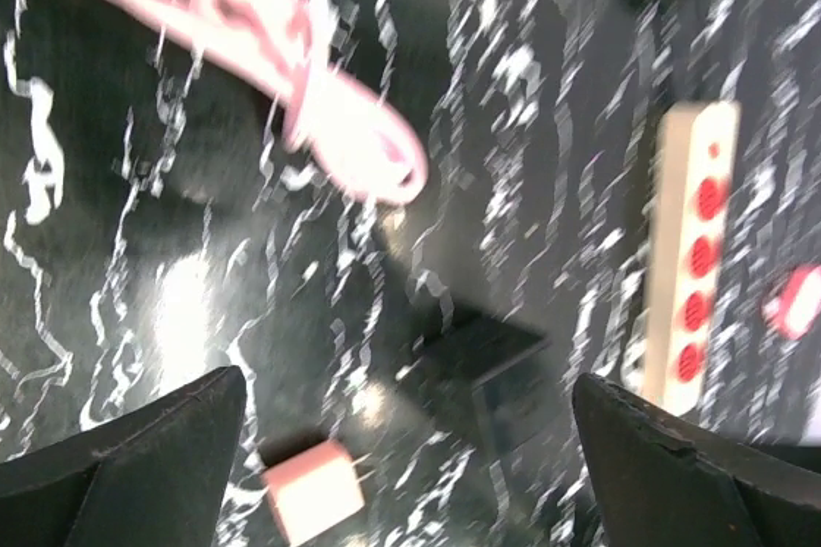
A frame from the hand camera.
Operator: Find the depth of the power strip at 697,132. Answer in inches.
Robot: Roughly 15.7 in from the viewpoint.
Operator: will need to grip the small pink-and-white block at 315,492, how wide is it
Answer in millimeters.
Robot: Just about 48 mm.
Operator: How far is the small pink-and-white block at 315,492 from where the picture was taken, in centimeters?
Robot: Maybe 30.3 cm.
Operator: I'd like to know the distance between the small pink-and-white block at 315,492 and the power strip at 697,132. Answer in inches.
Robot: ~13.7 in
